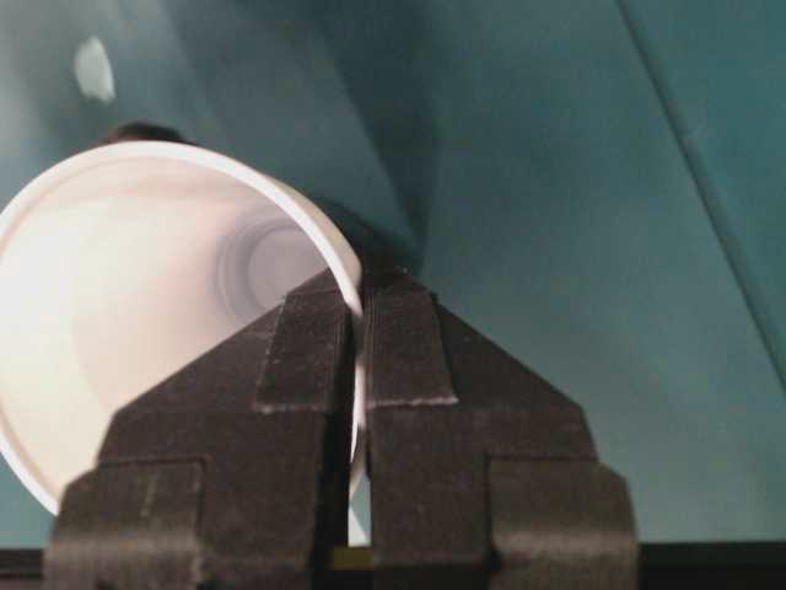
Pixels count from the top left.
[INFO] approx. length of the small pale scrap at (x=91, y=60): 1.8 centimeters
